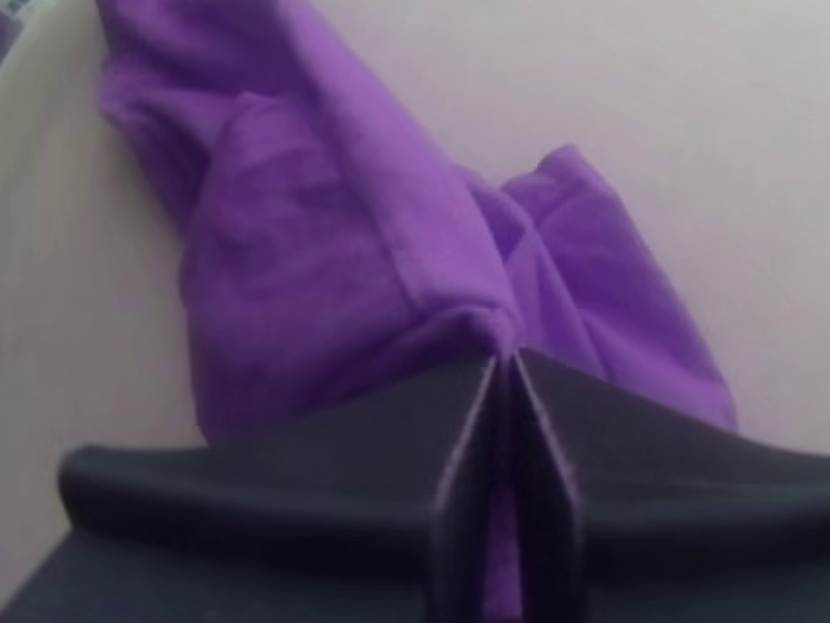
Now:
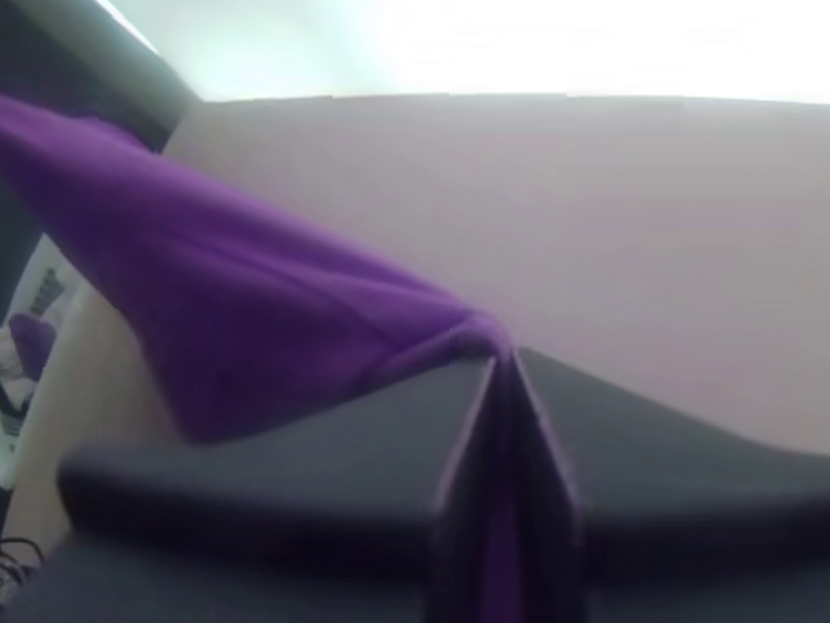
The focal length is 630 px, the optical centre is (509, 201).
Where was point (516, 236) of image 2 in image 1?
[691, 15]
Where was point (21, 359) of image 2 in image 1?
out of view
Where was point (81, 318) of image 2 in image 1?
[61, 12]
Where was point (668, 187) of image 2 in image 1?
out of view
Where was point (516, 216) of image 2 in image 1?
out of view
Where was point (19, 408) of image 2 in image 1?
out of view
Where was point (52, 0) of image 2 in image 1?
out of view
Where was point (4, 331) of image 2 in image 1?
out of view
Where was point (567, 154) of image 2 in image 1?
out of view
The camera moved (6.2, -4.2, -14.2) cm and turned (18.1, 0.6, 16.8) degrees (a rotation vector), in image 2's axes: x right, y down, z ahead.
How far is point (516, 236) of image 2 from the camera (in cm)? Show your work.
Same point in image 1: (691, 15)
Lens distortion: too large to triangulate
Depth ≈ 43.6 cm
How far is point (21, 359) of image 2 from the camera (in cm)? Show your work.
Same point in image 1: out of view, so can't triangulate
Depth ≈ 74.9 cm
